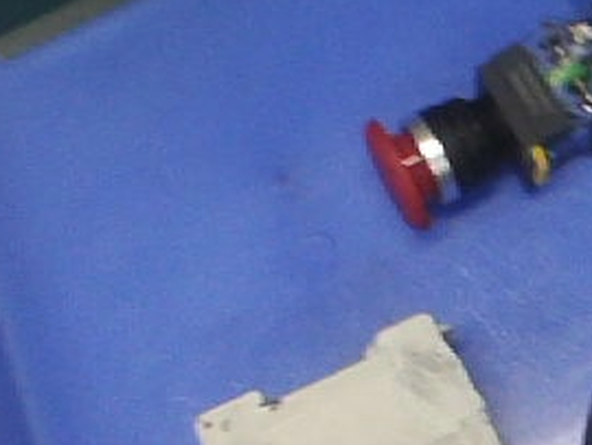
50 cm: is point (452,307) farther than that from the camera? No
Which is the far one, point (152,402) or point (62,51)? point (62,51)
How far off is point (189,439) from point (422,27) in cm? Digits only. 15.5
If I'm looking through this camera, how far away is point (189,439) in cm? Digits only. 33.5
Determine the distance from point (62,51) to point (402,36). (Unit: cm) Digits only. 12.6
Find out if point (402,36) is farther than 80 cm from the camera No
I want to know how far point (62,139) is from the camera. (Unit: cm) Digits only. 38.2
